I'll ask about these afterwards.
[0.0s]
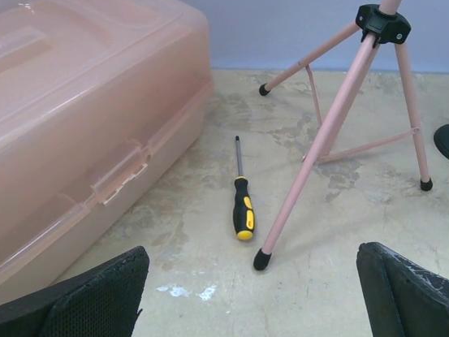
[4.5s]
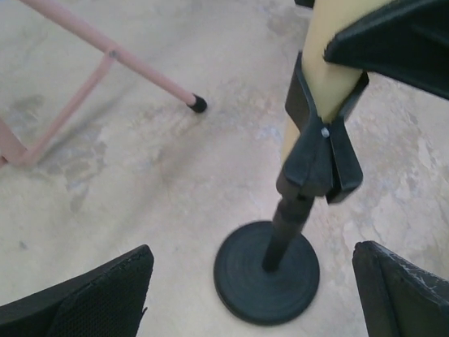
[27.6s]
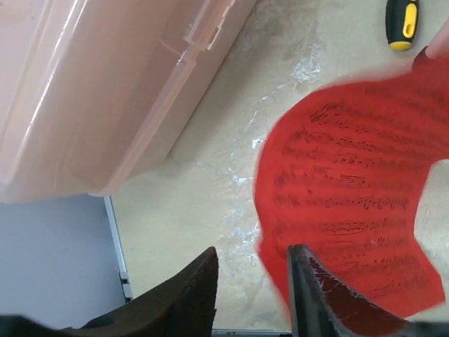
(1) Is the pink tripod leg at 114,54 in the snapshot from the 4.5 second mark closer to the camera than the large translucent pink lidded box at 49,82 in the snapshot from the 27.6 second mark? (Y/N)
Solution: N
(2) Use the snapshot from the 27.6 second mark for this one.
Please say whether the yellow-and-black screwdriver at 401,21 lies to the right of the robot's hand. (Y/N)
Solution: Y
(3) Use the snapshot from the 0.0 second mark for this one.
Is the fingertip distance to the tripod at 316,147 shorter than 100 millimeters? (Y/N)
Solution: N
